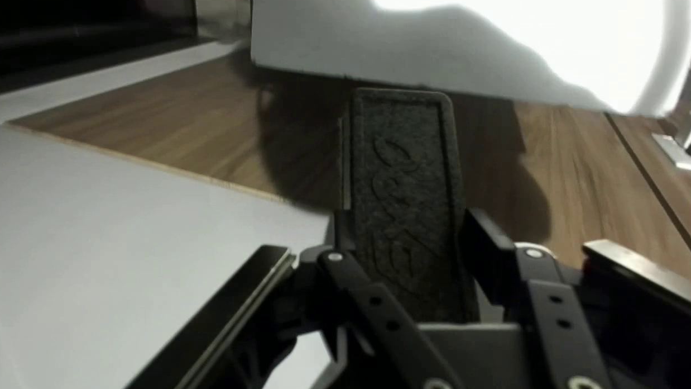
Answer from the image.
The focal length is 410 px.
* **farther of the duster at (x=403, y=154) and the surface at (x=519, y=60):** the surface at (x=519, y=60)
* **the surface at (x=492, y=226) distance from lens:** 149 mm
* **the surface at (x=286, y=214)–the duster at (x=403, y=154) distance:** 299 mm
